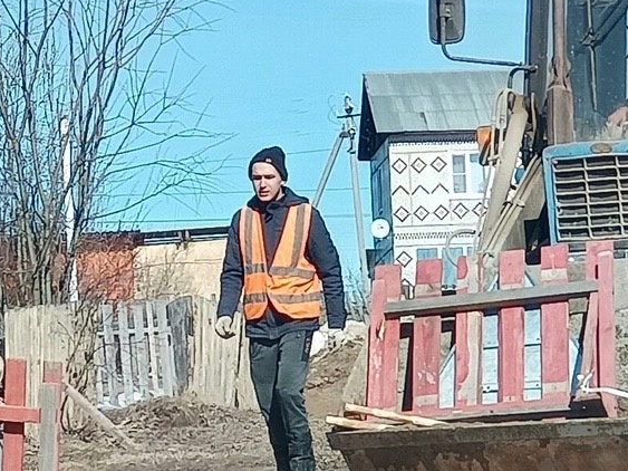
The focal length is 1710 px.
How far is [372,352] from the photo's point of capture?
707 centimetres

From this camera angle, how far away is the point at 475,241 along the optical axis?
820cm

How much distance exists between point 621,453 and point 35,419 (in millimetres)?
2280

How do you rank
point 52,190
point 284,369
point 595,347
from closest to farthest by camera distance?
point 595,347 → point 284,369 → point 52,190

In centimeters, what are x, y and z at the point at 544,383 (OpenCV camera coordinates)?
(91, 58, 673)

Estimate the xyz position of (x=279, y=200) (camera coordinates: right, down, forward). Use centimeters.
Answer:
(-18, -19, 913)

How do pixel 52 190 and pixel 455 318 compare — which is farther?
pixel 52 190

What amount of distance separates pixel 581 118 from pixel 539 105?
0.78 ft

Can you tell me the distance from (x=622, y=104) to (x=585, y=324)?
231cm

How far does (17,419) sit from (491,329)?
1932mm

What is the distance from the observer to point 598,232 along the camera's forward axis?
7.67 m

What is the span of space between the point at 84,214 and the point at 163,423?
1.88 metres

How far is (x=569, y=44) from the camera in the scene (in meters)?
8.93

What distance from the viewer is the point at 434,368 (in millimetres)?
7000

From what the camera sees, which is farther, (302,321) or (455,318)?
(302,321)

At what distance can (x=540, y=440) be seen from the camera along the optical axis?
6560mm

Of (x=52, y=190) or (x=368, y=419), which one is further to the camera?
(x=52, y=190)

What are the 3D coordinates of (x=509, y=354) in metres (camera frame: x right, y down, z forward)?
(0.78, 0.48, 6.84)

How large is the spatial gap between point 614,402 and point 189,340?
408 inches

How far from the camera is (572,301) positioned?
691 centimetres

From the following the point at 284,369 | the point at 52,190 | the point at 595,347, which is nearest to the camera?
the point at 595,347

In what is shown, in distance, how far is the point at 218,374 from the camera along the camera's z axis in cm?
1678

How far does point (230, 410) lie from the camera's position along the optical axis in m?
16.2
